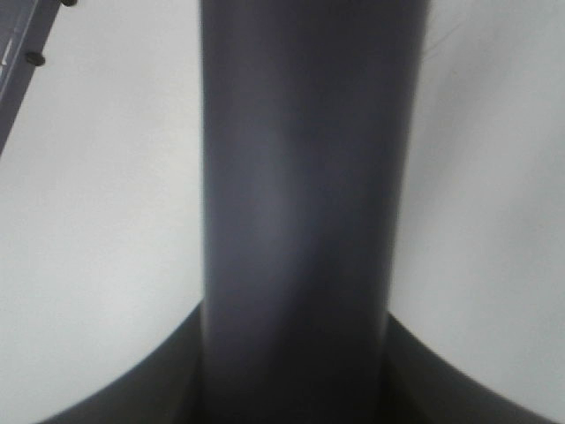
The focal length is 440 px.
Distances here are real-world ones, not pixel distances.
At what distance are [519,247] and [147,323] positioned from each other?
0.786ft

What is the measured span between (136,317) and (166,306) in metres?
0.021

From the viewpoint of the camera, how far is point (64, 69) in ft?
0.824

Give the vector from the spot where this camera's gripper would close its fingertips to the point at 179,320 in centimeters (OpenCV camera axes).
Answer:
(-6.7, 4.9, 16.9)

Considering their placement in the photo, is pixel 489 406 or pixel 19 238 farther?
pixel 19 238

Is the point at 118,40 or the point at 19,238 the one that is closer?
the point at 118,40

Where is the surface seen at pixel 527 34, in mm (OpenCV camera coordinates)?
(134, -89, 244)

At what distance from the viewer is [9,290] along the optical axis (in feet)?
0.936

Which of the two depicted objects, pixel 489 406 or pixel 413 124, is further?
pixel 413 124

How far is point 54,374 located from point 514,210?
0.315 meters

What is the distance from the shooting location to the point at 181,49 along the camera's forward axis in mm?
247

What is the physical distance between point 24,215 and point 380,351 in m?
0.260

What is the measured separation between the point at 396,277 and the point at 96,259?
189 millimetres

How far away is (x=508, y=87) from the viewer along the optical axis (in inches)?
9.89

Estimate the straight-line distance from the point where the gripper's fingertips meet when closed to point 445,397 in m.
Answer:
0.059

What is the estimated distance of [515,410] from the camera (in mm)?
64

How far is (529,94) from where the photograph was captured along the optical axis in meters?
0.252

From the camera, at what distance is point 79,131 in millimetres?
260

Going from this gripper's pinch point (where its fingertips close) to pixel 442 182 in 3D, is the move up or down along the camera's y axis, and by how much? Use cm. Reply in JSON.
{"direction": "up", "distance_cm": 4.0}

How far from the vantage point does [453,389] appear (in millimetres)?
70

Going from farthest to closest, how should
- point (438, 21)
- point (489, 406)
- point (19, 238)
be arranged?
point (19, 238)
point (438, 21)
point (489, 406)

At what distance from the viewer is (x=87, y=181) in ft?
0.876

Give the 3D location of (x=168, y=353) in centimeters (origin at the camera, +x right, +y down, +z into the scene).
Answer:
(-2.1, 2.8, 8.0)

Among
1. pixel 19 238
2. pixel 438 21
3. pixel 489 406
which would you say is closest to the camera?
pixel 489 406

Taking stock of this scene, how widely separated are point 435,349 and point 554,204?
0.117 metres

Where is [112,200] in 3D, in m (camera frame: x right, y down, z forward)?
(-0.103, 0.002, 0.270)

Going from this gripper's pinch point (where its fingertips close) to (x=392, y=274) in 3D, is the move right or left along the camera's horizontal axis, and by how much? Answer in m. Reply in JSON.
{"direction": "right", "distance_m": 0.068}
